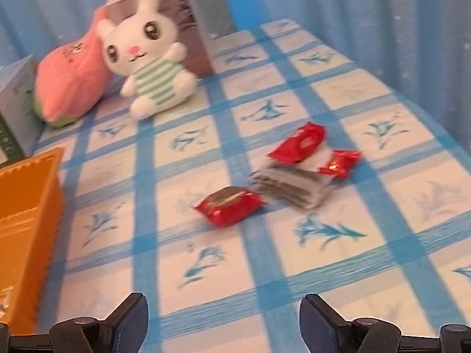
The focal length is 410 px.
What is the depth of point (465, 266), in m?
0.295
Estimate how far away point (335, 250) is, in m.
0.353
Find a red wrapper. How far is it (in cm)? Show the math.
Pixel: (299, 143)
Edges: (277, 164), (324, 126)
Span in pixels = √((324 − 277)² + (164 − 126)²) = 60 px
Real span ≈ 6.9 cm
Distance from the camera = focal length × real span / span in pixels = 410 × 6.9 / 60 = 47.1 cm
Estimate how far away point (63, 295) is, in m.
0.410
